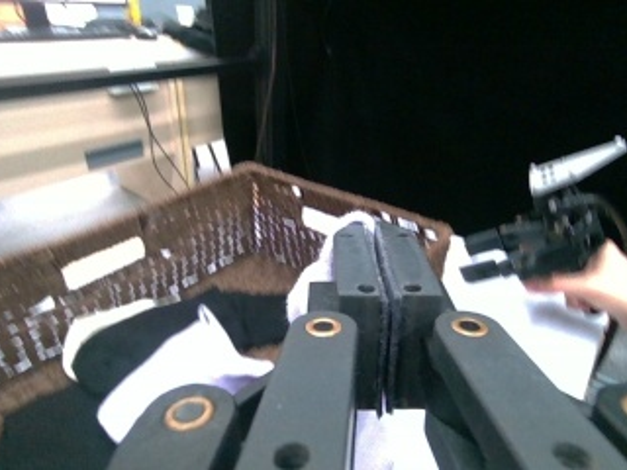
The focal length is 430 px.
Is the separation between the surface at (x=0, y=439) and the camera under 0.73 m?
Options: Yes | No
=> Yes
For this image, determine the depth of the surface at (x=91, y=249).
Options: 0.387 m | 0.806 m
=> 0.387 m
From the camera, how far is the surface at (x=349, y=79)?
Options: 0.332 m | 0.153 m | 1.568 m | 0.721 m
=> 1.568 m
Guess how far the surface at (x=573, y=235) is from the lens.
Options: 0.389 m | 0.725 m | 0.112 m | 0.209 m
=> 0.389 m
Judging by depth only, is the surface at (x=375, y=318) nearer to the viewer than the surface at (x=626, y=128)?
Options: No | Yes
=> Yes
what is distance between the surface at (x=573, y=235) and the surface at (x=375, y=318)
Options: 0.050 m | 0.098 m | 0.385 m | 0.194 m
=> 0.385 m
the depth at the surface at (x=314, y=406)?
Options: 0.025 m | 0.055 m | 0.082 m | 0.037 m
=> 0.055 m
